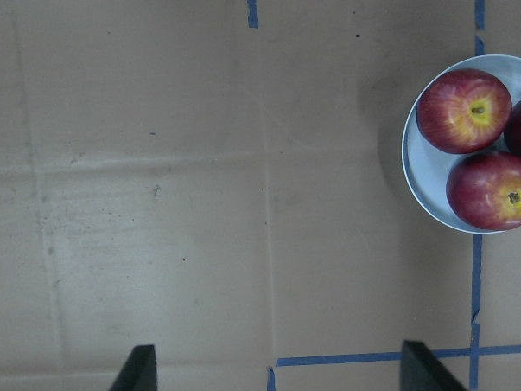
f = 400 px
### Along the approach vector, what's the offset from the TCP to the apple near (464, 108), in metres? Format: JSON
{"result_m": 0.211}

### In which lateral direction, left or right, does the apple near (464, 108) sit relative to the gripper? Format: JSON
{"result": "right"}

